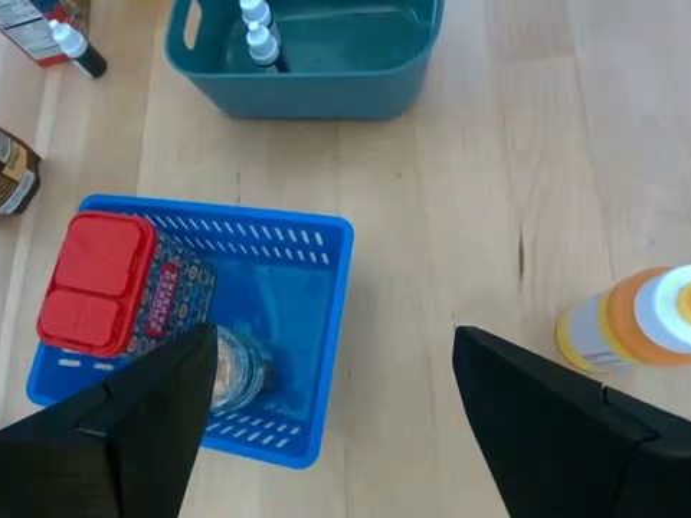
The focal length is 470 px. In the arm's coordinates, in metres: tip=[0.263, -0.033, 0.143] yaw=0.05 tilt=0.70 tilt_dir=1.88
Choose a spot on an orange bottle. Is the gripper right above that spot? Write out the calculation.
Orange bottle: pixel (668, 317)
Where the gripper would land: (371, 387)
Gap right in the image ≈ 0.100 m
Gap up in the image ≈ 0.013 m
Image right, in the arm's axes = (cos(yaw), sin(yaw)) = (cos(0.05), sin(0.05)) = (0.999, 0.050)
Image up, in the arm's axes = (-sin(yaw), cos(yaw)) = (-0.050, 0.999)
Move = gap right × image right + gap up × image up = 0.100 × (0.999, 0.050) + 0.013 × (-0.050, 0.999) = (0.099, 0.018) m
Goal = tip + move = (0.263, -0.033) + (0.099, 0.018) = (0.362, -0.015) m
Length of the move = √(0.099² + 0.018²) = 0.101 m
Lined up (within 0.02 m)? 0.101 ≥ 0.02, so no
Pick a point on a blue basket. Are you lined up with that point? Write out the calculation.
Blue basket: pixel (278, 252)
Where the gripper would land: (371, 387)
Gap right in the image ≈ -0.046 m
Gap up in the image ≈ 0.073 m
Image right, in the arm's axes = (cos(yaw), sin(yaw)) = (cos(0.05), sin(0.05)) = (0.999, 0.050)
Image up, in the arm's axes = (-sin(yaw), cos(yaw)) = (-0.050, 0.999)
Move = gap right × image right + gap up × image up = -0.046 × (0.999, 0.050) + 0.073 × (-0.050, 0.999) = (-0.050, 0.071) m
Goal = tip + move = (0.263, -0.033) + (-0.050, 0.071) = (0.213, 0.038) m
Length of the move = √((-0.050)² + 0.071²) = 0.087 m
Lined up (within 0.02 m)? 0.087 ≥ 0.02, so no
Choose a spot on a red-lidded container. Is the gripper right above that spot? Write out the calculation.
Red-lidded container: pixel (121, 261)
Where the gripper would land: (371, 387)
Gap right in the image ≈ -0.105 m
Gap up in the image ≈ 0.052 m
Image right, in the arm's axes = (cos(yaw), sin(yaw)) = (cos(0.05), sin(0.05)) = (0.999, 0.050)
Image up, in the arm's axes = (-sin(yaw), cos(yaw)) = (-0.050, 0.999)
Move = gap right × image right + gap up × image up = -0.105 × (0.999, 0.050) + 0.052 × (-0.050, 0.999) = (-0.107, 0.047) m
Goal = tip + move = (0.263, -0.033) + (-0.107, 0.047) = (0.156, 0.014) m
Length of the move = √((-0.107)² + 0.047²) = 0.117 m
Lined up (within 0.02 m)? 0.117 ≥ 0.02, so no
